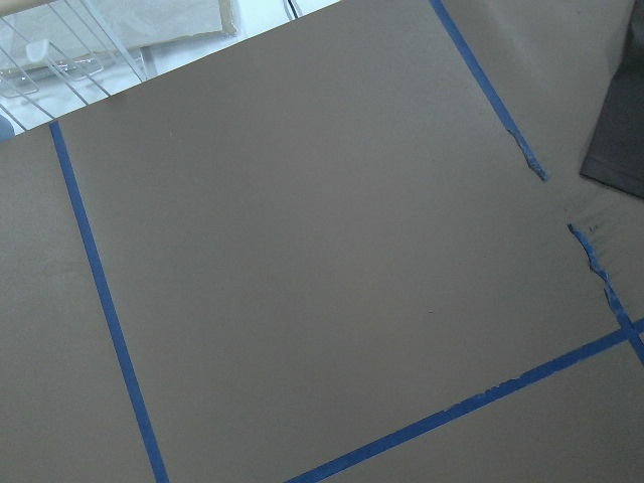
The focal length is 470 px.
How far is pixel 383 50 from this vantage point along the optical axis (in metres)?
0.463

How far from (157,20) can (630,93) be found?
0.528m

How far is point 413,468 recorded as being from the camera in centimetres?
37.3

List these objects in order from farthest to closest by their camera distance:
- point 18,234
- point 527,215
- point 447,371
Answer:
point 18,234
point 527,215
point 447,371

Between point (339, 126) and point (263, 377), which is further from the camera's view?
point (339, 126)

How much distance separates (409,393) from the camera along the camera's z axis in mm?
387

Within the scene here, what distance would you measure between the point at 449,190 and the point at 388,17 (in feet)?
0.630

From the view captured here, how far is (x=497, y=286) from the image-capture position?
0.403 meters

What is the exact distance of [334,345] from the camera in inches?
15.75

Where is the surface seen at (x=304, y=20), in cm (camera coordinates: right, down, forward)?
(-1.8, -22.8, 47.7)

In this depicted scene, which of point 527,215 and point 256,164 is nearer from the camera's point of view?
point 527,215

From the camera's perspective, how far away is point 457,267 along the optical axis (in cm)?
40.9

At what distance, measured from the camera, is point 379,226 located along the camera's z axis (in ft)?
1.384

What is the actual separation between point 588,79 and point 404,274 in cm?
25.9

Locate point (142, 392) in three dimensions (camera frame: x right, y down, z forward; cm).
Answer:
(-15.4, 12.8, 40.1)

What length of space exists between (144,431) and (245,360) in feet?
0.333

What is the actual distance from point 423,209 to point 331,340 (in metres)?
0.143

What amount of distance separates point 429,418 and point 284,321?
0.472 ft

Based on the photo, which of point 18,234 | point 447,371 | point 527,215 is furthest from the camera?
point 18,234

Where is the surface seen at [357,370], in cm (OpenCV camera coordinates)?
(3.0, 10.7, 39.4)

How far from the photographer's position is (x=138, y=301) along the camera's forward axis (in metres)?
0.420

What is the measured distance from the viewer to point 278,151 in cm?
44.6
